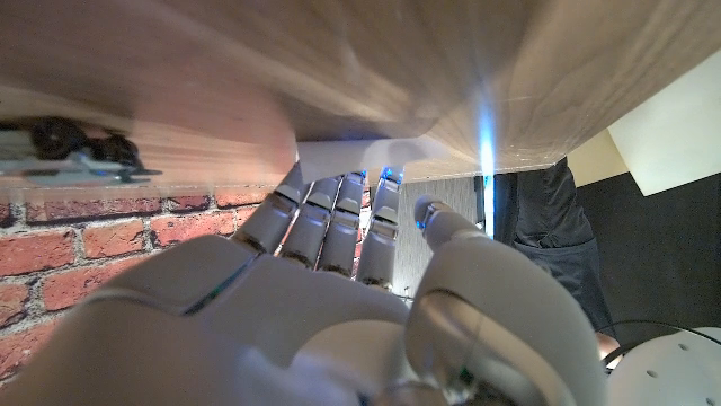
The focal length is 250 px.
The point at 367,149 has a depth from the camera of 149 millimeters.
Measured from the camera, the point at 501,36 is 61 millimeters away.
The estimated depth of the white paper at 361,151 from the camera is 147 millimeters.
The distance between the camera and the point at 543,55 comes out to 72 millimeters.
